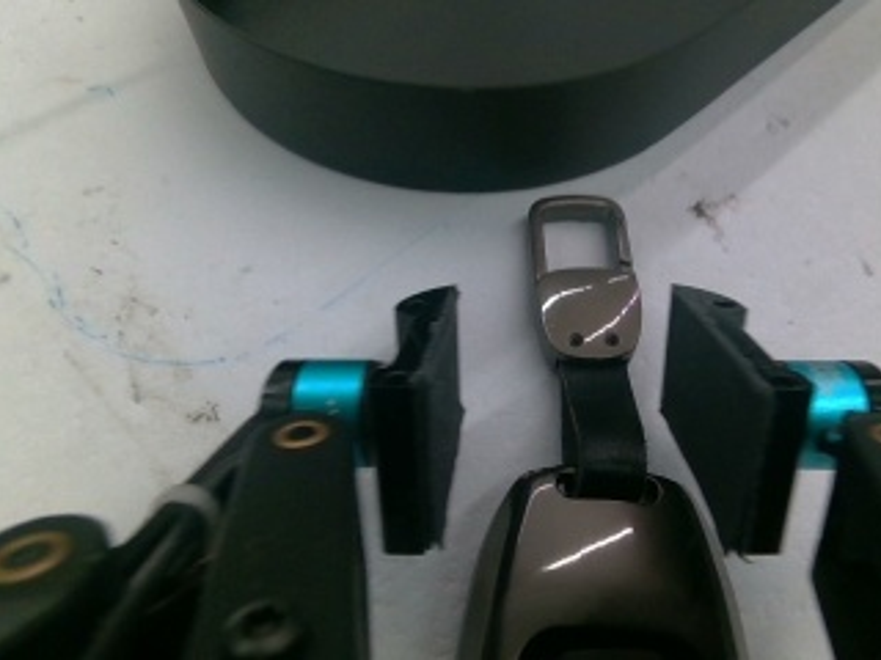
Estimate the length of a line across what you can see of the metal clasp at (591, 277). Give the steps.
Physical span ≈ 2.0 cm
Endpoints: (538, 284), (634, 272)
Span in pixels = sqrt((634 - 538)^2 + (284 - 272)^2) = 97 px
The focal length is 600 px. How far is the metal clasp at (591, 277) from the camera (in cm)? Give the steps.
Depth = focal length * physical span / span in pixels = 600 * 2.0 / 97 = 12.4 cm
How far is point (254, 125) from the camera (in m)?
0.15
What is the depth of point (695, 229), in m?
0.14
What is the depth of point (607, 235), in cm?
13.7
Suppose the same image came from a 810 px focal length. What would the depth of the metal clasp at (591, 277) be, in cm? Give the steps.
Depth = focal length * physical span / span in pixels = 810 * 2.0 / 97 = 16.7 cm
